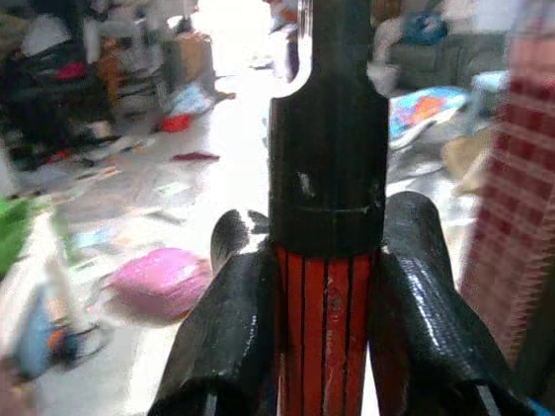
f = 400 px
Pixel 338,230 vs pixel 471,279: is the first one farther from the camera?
Nope.
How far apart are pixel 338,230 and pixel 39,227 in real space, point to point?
108.6cm.
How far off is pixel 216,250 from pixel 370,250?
4.0cm.
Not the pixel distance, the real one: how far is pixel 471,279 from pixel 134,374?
85.5cm.
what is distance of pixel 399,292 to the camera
6.7cm.
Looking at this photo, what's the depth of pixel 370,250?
7.7cm.
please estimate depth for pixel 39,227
98.6cm.
